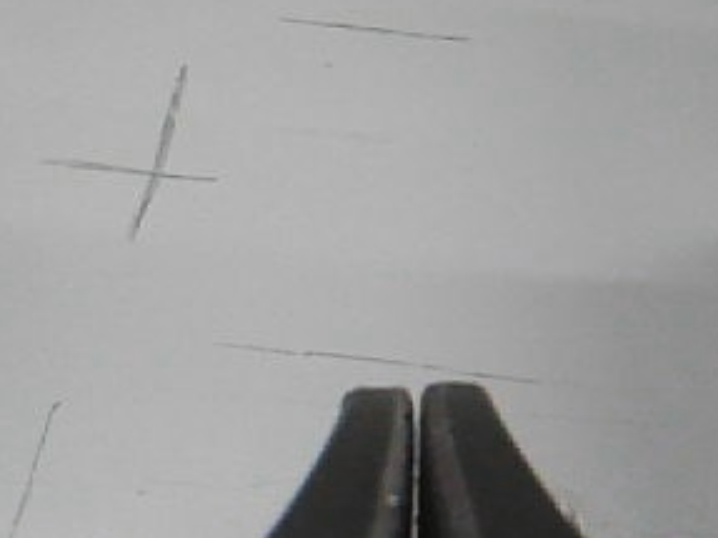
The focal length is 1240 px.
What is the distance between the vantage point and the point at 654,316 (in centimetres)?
135.8

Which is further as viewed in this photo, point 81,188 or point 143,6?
point 143,6

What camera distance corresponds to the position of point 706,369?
1303 mm

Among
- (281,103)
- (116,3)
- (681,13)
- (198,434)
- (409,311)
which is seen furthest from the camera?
(681,13)

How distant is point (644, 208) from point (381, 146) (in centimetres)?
33.3

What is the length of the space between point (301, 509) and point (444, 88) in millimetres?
1722

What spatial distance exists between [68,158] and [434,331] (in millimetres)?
488

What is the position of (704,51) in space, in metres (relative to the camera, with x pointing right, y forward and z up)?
(0.556, 1.954, 0.351)

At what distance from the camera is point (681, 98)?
1840mm

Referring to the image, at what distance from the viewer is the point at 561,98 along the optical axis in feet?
5.944

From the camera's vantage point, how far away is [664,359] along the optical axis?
130.7cm

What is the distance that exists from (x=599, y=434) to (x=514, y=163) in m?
0.446

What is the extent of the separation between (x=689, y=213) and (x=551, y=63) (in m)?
0.429

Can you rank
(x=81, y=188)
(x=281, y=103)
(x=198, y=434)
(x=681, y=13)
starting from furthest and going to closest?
1. (x=681, y=13)
2. (x=281, y=103)
3. (x=81, y=188)
4. (x=198, y=434)

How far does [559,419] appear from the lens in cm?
122.5

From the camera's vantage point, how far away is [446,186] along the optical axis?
1.486m

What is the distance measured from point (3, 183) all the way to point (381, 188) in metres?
0.429

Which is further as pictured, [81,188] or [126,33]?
[126,33]

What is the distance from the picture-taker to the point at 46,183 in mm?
1417

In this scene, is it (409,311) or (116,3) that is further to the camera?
(116,3)

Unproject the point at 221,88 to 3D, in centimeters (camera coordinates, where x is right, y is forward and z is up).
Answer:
(-18.0, 160.7, 23.5)

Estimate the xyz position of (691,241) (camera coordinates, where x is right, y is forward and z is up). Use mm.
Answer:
(399, 1474, 33)

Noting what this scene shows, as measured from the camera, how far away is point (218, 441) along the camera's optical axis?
45.51 inches
